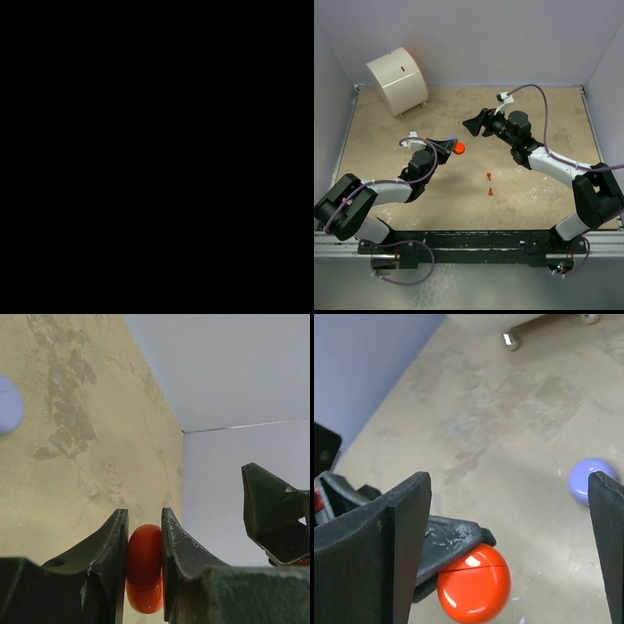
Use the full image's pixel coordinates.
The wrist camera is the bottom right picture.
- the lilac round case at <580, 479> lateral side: right
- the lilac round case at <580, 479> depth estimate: 0.36 m
